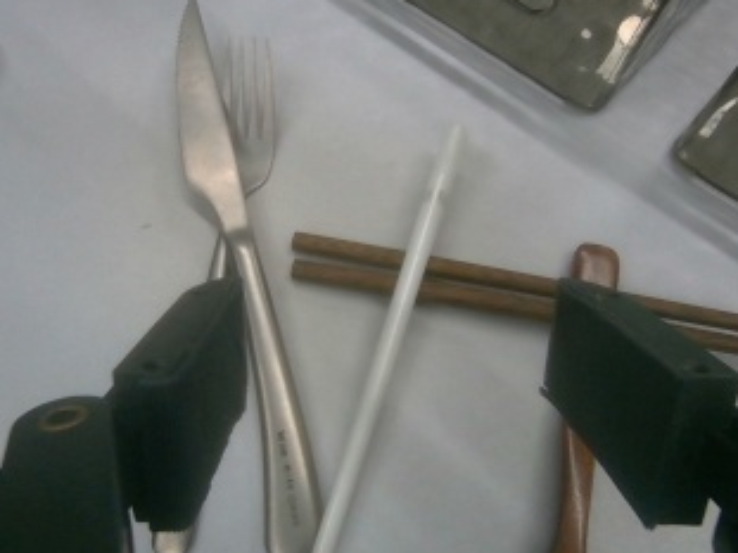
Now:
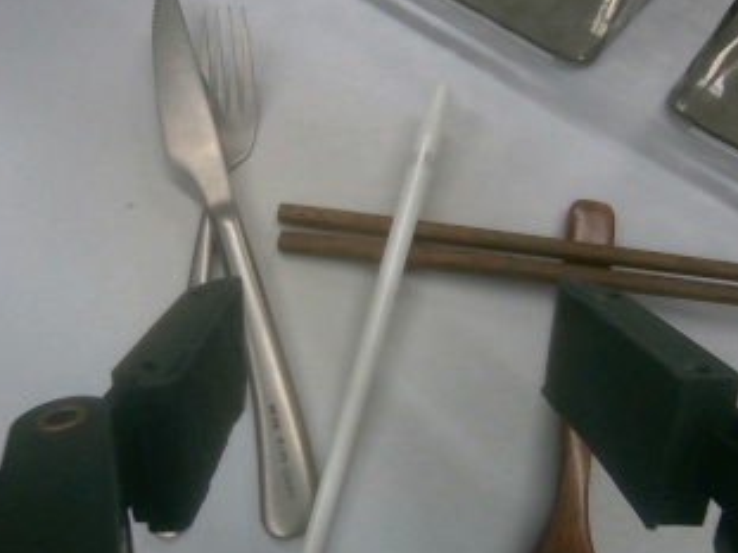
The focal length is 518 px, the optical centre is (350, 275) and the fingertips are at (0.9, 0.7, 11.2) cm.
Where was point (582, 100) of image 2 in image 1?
[590, 145]
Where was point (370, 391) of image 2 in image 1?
[377, 421]
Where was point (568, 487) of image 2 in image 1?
[568, 522]
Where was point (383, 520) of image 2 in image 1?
[386, 551]
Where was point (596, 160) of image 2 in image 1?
[602, 204]
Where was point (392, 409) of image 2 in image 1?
[399, 440]
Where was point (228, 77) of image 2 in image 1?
[249, 106]
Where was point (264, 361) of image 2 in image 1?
[274, 387]
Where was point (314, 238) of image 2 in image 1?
[327, 268]
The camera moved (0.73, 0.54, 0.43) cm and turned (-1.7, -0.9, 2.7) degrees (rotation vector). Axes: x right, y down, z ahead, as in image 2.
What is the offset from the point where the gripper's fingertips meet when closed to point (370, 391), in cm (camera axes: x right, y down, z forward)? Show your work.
In image 1: (377, 421)
Lens distortion: small
Corrected for the turn = (377, 421) rotated by (1.7, 0.9, -2.7) degrees = (391, 403)
Parallax in x = 391 − 370 = 21 px
Pixels from centre = 391 − 350 = 41 px
Depth = (focal length × move right − pixels from centre × move ahead) ÷ parallax = (518 × 0.73 − 41 × 0.43) ÷ 21 = (378.14 − 17.63) ÷ 21 = 360.51 ÷ 21 = 17.2 cm
Right of the camera = (x − centre x) × depth ÷ focal length = (370 − 350) × 17.2 ÷ 518 = 0.7 cm
Down from the camera = (y − centre y) × depth ÷ focal length = (391 − 275) × 17.2 ÷ 518 = 3.9 cm
Offset = (right, down, depth) − fingertips = (0.7, 3.9, 17.2) − (0.9, 0.7, 11.2) = (-0.2, 3.2, 6.0) cm
Between the fingers? no
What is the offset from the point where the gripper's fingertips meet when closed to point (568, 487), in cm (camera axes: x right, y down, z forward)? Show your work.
In image 1: (568, 522)
Lens distortion: small
Corrected for the turn = (568, 522) rotated by (1.7, 0.9, -2.7) degrees = (586, 494)
Parallax in x = 586 − 568 = 18 px
Pixels from centre = 586 − 350 = 236 px
Depth = (focal length × move right − pixels from centre × move ahead) ÷ parallax = (518 × 0.73 − 236 × 0.43) ÷ 18 = (378.14 − 101.48) ÷ 18 = 276.66 ÷ 18 = 15.4 cm
Right of the camera = (x − centre x) × depth ÷ focal length = (568 − 350) × 15.4 ÷ 518 = 6.5 cm
Down from the camera = (y − centre y) × depth ÷ focal length = (487 − 275) × 15.4 ÷ 518 = 6.3 cm
Offset = (right, down, depth) − fingertips = (6.5, 6.3, 15.4) − (0.9, 0.7, 11.2) = (5.6, 5.6, 4.2) cm
Between the fingers? no
